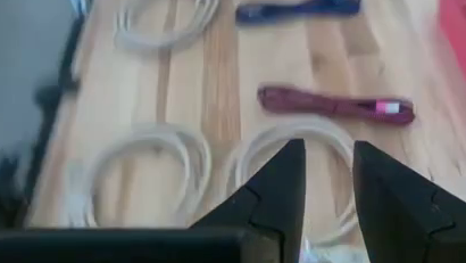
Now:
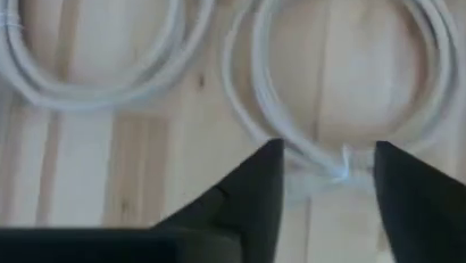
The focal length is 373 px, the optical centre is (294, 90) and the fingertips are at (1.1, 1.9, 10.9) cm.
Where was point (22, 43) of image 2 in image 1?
[93, 217]
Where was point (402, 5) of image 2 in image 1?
[328, 144]
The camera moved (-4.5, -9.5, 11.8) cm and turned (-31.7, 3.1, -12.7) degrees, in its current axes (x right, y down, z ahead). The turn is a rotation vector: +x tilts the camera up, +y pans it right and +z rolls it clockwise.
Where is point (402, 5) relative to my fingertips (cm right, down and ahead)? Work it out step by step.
Match in image 1: (328, 144)
Lens distortion: small
Corrected for the turn = (328, 144) rotated by (31.7, -3.1, 12.7) degrees = (320, -65)
Shift in x = 320 - 402 = -82 px
Pixels from centre = 320 - 294 = 26 px
Depth = (focal length × move right - pixels from centre × move ahead) / shift = (373 × (-4.5) - 26 × 11.8) / (-82) = (-1678.5 - 306.8) / (-82) = -1985.3 / (-82) = 24.2 cm
Right of the camera = (x - centre x) × depth / focal length = (402 - 294) × 24.2 / 373 = 7.0 cm
Down from the camera = (y - centre y) × depth / focal length = (5 - 90) × 24.2 / 373 = -5.5 cm
Offset = (right, down, depth) - fingertips = (7.0, -5.5, 24.2) - (1.1, 1.9, 10.9) = (5.9, -7.4, 13.3) cm
Is that point where the fingertips would close? no
